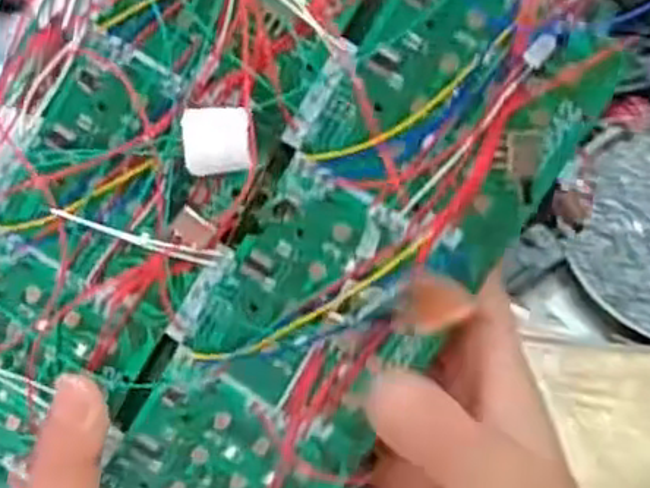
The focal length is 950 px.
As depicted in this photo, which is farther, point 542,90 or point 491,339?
point 491,339

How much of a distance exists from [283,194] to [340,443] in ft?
0.262

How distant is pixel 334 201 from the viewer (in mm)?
288

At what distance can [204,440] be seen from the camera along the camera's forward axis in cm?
30.6

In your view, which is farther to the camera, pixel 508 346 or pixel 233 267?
pixel 508 346

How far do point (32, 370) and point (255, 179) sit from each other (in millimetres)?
99

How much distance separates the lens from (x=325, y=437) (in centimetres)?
29.9

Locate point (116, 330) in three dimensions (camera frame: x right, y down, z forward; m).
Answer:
(-0.068, 0.028, 0.303)

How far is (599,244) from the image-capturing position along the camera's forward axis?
519 mm

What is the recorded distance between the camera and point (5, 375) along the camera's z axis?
310 millimetres

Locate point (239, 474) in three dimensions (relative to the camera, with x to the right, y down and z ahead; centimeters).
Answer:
(-2.8, 7.4, 30.6)

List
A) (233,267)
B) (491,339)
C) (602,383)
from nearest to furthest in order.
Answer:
(233,267) → (491,339) → (602,383)

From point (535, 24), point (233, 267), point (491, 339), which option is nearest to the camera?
point (535, 24)

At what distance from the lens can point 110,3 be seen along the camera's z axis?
0.287m

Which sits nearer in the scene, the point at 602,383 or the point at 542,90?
the point at 542,90

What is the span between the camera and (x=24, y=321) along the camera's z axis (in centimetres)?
31.0

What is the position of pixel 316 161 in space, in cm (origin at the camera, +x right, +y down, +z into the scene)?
(-0.3, -2.5, 28.7)

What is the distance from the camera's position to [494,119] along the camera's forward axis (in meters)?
0.268

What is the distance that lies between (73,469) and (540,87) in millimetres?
185

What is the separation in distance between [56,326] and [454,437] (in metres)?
0.132

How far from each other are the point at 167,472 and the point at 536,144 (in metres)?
0.156

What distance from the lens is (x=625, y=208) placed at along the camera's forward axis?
52.1 cm

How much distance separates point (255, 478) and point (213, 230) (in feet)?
0.266
